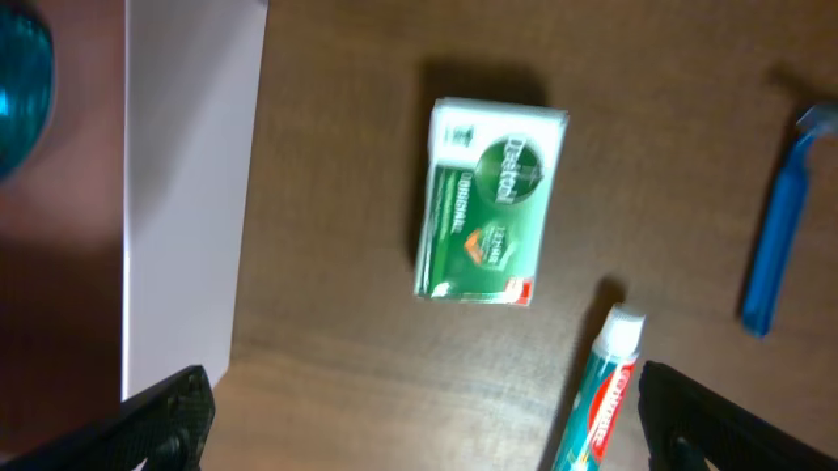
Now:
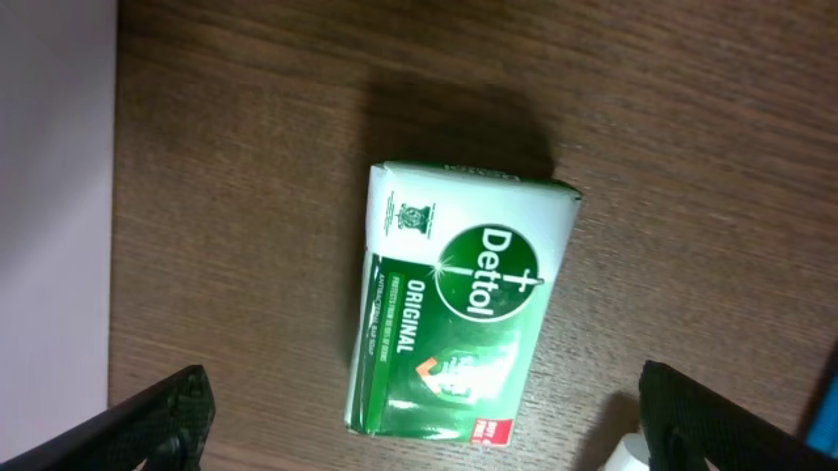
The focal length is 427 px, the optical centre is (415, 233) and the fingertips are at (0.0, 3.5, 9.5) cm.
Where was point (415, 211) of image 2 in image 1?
[462, 131]
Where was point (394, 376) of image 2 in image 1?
[450, 251]
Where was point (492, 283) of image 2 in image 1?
[512, 179]
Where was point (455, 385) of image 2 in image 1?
[490, 255]
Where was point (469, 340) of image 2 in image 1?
[500, 220]
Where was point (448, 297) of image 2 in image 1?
[484, 190]
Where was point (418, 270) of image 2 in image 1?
[464, 173]
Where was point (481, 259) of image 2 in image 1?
[504, 163]
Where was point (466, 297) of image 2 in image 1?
[496, 190]
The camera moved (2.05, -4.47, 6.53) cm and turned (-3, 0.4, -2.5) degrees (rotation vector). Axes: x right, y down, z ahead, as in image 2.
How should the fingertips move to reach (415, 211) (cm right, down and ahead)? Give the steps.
Match in image 1: (462, 131)
Lens distortion: small
Without the rotation = (462, 131) rotated by (3, -0.4, 2.5) degrees = (465, 109)
Shift in y = 109 - 211 = -102 px
Pixels from centre = 109 - 233 = -124 px
Depth = (focal length * move down - pixels from centre * move ahead) / shift = (427 * (-4.47) - (-124) * 6.53) / (-102) = (-1908.69 - (-809.72)) / (-102) = -1098.97 / (-102) = 10.8 cm
Right of the camera = (x - centre x) * depth / focal length = (415 - 415) * 10.8 / 427 = 0.0 cm
Down from the camera = (y - centre y) * depth / focal length = (211 - 233) * 10.8 / 427 = -0.6 cm
Offset = (right, down, depth) - fingertips = (0.0, -0.6, 10.8) - (0.0, 3.5, 9.5) = (0.0, -4.1, 1.3) cm
Between the fingers? no
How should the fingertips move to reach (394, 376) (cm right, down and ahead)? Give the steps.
Match in image 1: (450, 251)
Lens distortion: small
Without the rotation = (450, 251) rotated by (3, -0.4, 2.5) degrees = (447, 230)
Shift in y = 230 - 376 = -146 px
Pixels from centre = 230 - 233 = -3 px
Depth = (focal length * move down - pixels from centre * move ahead) / shift = (427 * (-4.47) - (-3) * 6.53) / (-146) = (-1908.69 - (-19.59)) / (-146) = -1889.1 / (-146) = 12.9 cm
Right of the camera = (x - centre x) * depth / focal length = (394 - 415) * 12.9 / 427 = -0.6 cm
Down from the camera = (y - centre y) * depth / focal length = (376 - 233) * 12.9 / 427 = 4.3 cm
Offset = (right, down, depth) - fingertips = (-0.6, 4.3, 12.9) - (0.0, 3.5, 9.5) = (-0.6, 0.8, 3.4) cm
Between the fingers? no
